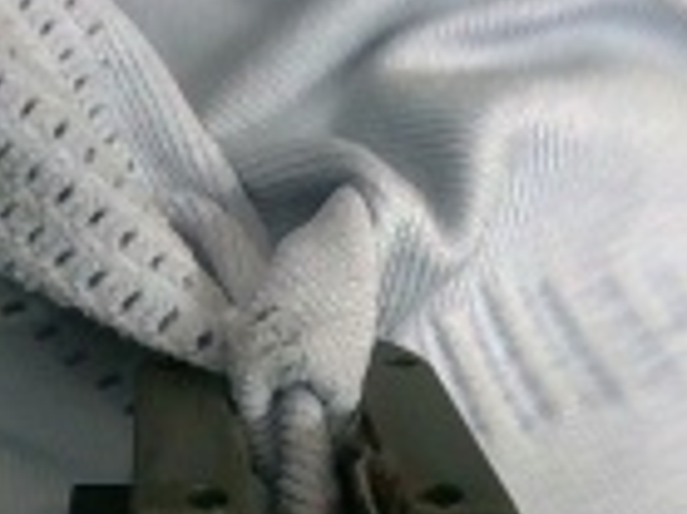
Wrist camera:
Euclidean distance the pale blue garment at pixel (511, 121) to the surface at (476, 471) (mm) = 37
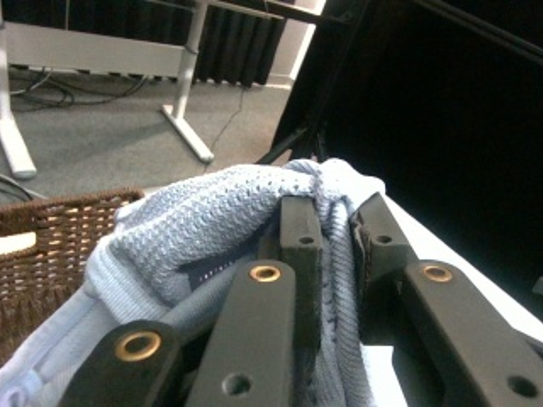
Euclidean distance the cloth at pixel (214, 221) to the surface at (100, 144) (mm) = 1729
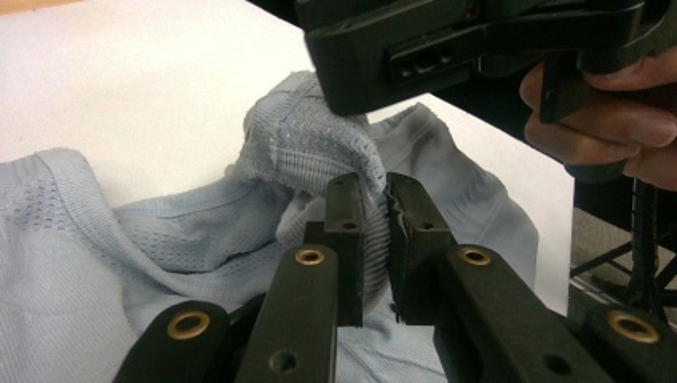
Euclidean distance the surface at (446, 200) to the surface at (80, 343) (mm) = 203
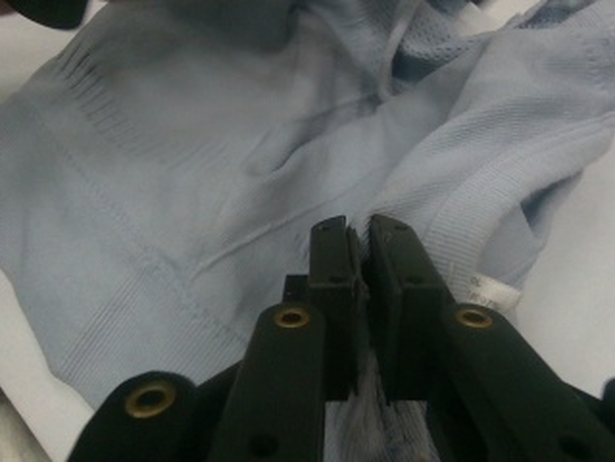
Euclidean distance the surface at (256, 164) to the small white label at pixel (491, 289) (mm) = 106
